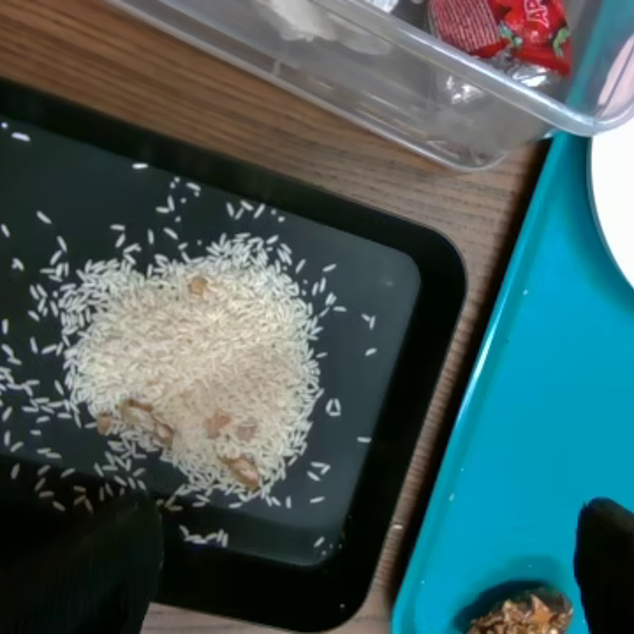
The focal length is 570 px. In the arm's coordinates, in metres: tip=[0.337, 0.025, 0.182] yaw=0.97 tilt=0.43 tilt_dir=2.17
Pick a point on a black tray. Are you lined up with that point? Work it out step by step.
Black tray: at (266, 582)
Going straight down, the gripper lands at: (305, 367)
Gap right in the picture ≈ -0.018 m
Gap up in the picture ≈ -0.103 m
Picture right, in the arm's axes = (cos(yaw), sin(yaw)) = (cos(0.97), sin(0.97)) = (0.565, 0.825)
Picture up, in the arm's axes = (-sin(yaw), cos(yaw)) = (-0.825, 0.565)
Move = gap right × picture right + gap up × picture up = -0.018 × (0.565, 0.825) + (-0.103) × (-0.825, 0.565) = (0.075, -0.073) m
Goal = tip + move = (0.337, 0.025) + (0.075, -0.073) = (0.412, -0.048) m
Distance to move = √(0.075² + (-0.073)²) = 0.105 m
Lined up (within 0.02 m)? 0.105 ≥ 0.02, so no
